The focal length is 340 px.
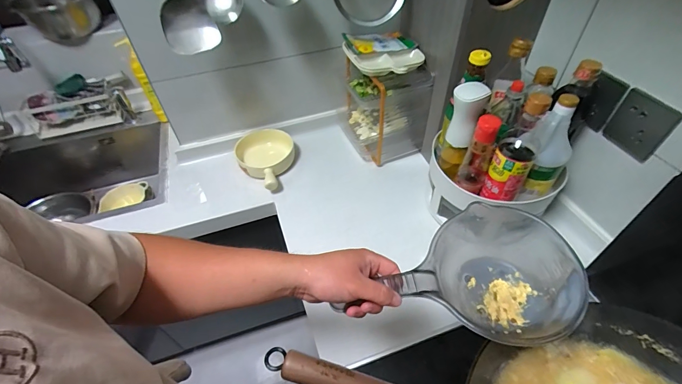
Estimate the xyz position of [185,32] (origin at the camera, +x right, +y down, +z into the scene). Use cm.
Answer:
(-25.7, -26.4, 55.7)

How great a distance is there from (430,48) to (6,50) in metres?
0.956

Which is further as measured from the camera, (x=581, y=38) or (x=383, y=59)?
(x=383, y=59)

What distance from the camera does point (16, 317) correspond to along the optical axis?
19.1 centimetres

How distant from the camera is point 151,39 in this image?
0.602 meters

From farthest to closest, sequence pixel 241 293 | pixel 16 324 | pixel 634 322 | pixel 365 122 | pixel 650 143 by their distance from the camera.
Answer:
pixel 365 122 → pixel 650 143 → pixel 634 322 → pixel 241 293 → pixel 16 324

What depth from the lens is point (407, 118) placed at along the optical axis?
78.9cm

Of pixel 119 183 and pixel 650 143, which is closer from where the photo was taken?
pixel 650 143

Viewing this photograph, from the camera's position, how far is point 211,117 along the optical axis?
950 mm

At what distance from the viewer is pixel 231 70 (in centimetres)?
78.1

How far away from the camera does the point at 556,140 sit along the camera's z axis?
54.7cm

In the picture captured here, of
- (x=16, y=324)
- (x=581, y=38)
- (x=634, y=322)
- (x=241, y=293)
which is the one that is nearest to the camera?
(x=16, y=324)

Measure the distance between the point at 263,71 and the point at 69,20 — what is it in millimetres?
519

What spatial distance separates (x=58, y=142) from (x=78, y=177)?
12.3 cm

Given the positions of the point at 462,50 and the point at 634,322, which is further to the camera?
the point at 462,50

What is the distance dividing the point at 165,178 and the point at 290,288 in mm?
621

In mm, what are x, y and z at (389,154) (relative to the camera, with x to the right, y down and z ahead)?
(123, -94, 857)

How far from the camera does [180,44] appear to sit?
57.2cm

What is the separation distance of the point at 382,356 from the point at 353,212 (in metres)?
0.410

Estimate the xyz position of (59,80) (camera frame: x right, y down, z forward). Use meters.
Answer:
(-0.768, -0.305, 0.920)

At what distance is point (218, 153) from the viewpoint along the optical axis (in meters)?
0.863

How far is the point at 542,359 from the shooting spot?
0.438 m

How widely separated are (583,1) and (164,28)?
2.318 feet
